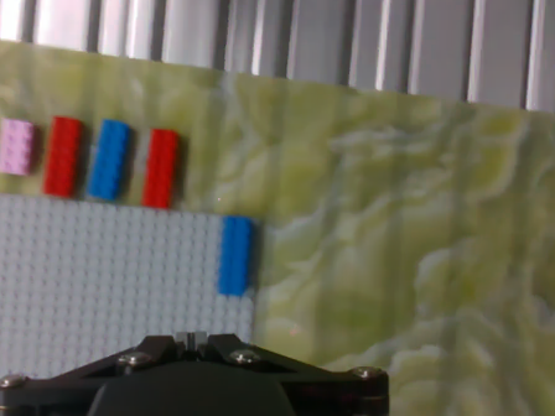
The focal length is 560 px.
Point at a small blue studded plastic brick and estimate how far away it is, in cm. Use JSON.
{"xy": [114, 135], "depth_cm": 33.6}
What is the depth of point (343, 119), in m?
0.353
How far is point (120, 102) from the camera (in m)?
0.346
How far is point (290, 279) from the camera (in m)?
0.347
